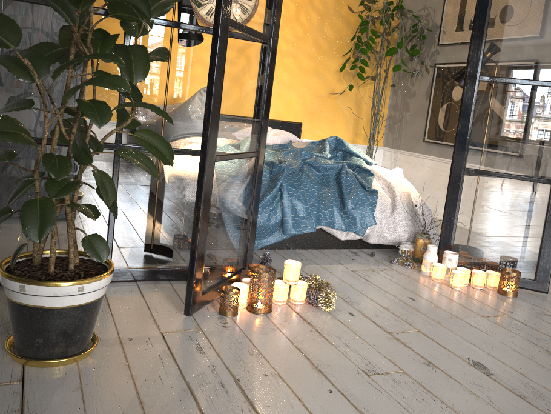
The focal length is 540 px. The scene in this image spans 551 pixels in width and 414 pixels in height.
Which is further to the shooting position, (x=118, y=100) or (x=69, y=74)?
(x=118, y=100)

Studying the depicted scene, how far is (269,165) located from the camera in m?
3.39

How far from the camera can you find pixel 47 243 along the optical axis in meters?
2.39

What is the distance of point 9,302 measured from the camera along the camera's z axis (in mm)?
1715

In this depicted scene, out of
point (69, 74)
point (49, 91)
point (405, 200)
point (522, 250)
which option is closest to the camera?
point (69, 74)

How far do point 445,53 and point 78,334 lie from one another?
15.3ft

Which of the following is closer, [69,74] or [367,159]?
[69,74]

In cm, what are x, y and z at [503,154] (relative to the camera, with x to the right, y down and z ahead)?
(135, -31, 315)

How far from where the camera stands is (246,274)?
9.07 ft

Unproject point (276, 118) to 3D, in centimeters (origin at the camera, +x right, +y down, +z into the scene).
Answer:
(1, -93, 558)

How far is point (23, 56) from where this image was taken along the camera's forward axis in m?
1.60

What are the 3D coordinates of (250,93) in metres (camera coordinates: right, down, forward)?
(-0.11, -0.52, 2.44)

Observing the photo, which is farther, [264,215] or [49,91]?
[264,215]

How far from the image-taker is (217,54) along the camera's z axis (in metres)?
2.04

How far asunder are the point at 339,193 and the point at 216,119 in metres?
1.58

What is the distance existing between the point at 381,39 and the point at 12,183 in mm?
4276

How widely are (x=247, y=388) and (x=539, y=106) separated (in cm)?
236

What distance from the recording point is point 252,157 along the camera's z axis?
2.58m

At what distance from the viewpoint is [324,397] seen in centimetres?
176

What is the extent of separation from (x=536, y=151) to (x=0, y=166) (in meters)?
2.80

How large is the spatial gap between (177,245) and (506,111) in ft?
6.69

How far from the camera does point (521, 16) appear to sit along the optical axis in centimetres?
301

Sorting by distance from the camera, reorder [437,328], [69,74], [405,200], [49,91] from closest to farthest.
1. [69,74]
2. [49,91]
3. [437,328]
4. [405,200]
